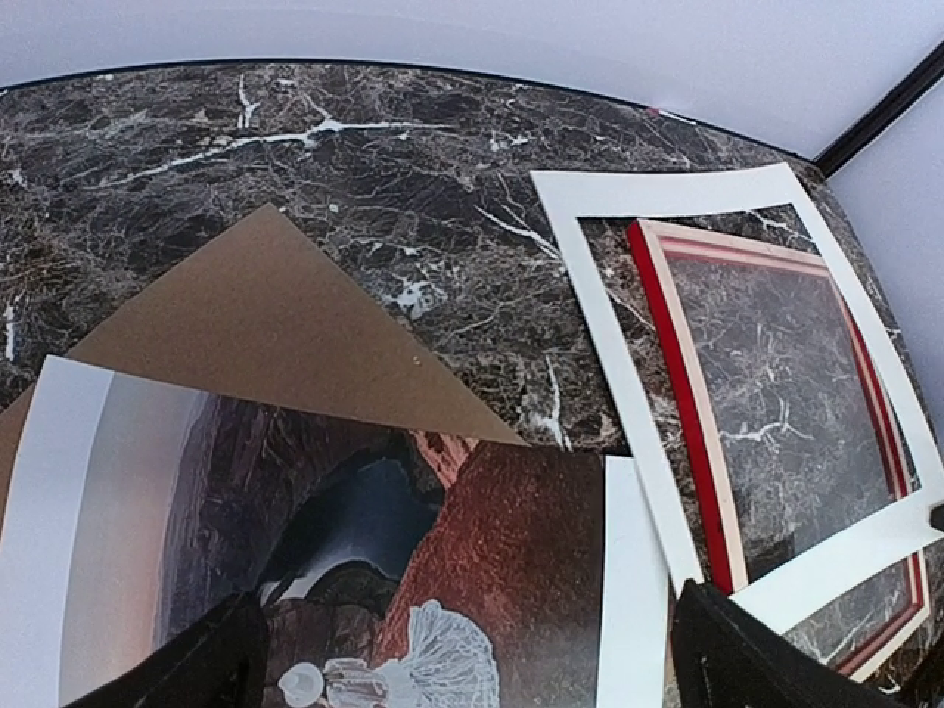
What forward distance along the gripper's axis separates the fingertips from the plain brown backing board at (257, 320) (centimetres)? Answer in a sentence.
The remaining forward travel before the fingers are even with the plain brown backing board at (257, 320) is 20.0 centimetres.

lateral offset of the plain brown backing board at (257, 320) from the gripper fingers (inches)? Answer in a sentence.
The lateral shift required before the jaws line up with the plain brown backing board at (257, 320) is 4.8 inches to the left.

